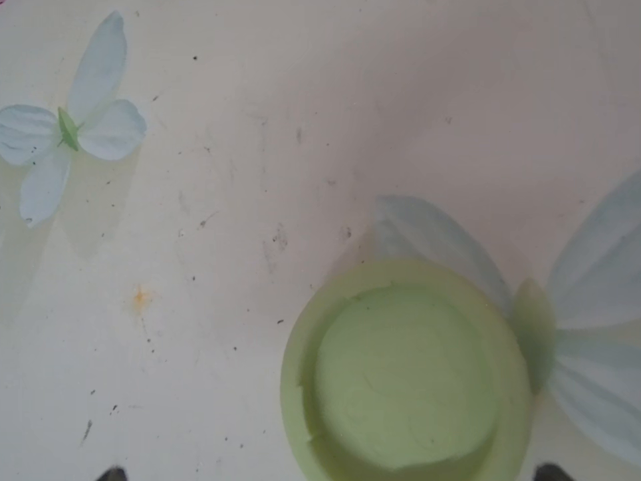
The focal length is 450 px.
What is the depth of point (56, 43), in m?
0.263
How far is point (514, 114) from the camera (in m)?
0.159
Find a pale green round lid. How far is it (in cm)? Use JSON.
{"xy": [405, 398], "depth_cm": 15.0}
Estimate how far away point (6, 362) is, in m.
0.230
